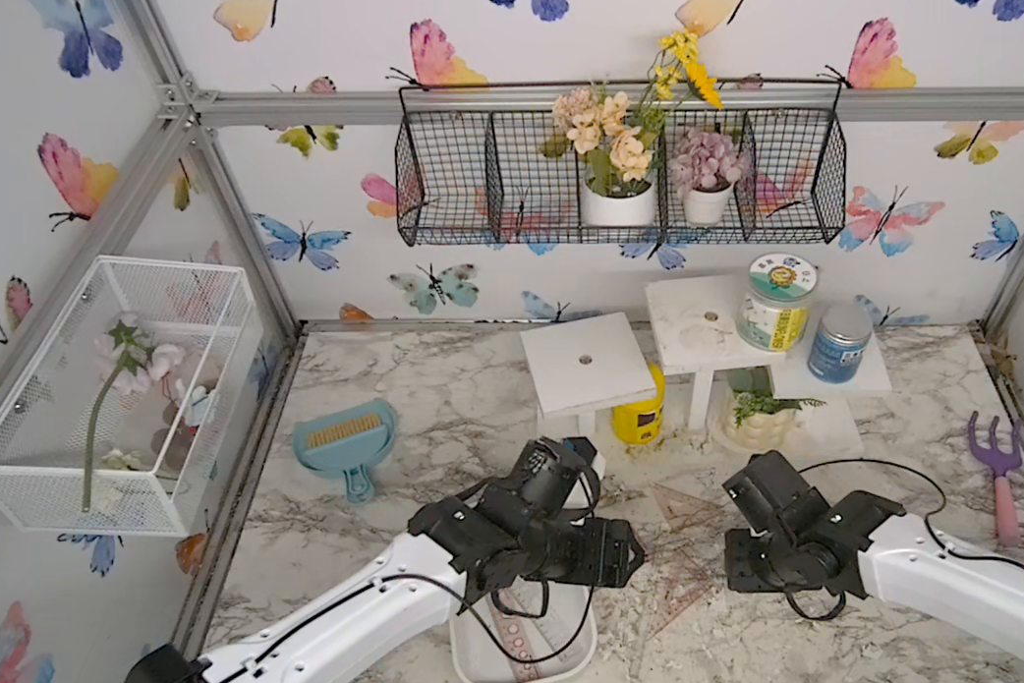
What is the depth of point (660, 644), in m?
0.90
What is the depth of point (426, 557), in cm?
55.1
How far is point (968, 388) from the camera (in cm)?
115.7
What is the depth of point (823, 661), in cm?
88.3
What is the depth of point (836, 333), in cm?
89.2
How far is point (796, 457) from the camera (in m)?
1.07
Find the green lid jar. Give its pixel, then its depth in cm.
(774, 312), 84.0 cm
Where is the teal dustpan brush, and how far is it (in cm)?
(334, 445), 106.5 cm
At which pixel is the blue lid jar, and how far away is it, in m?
(835, 351), 0.903 m
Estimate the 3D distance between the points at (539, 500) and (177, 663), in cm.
29.3
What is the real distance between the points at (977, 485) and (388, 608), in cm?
85.7
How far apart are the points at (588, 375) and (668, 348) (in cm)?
12.6
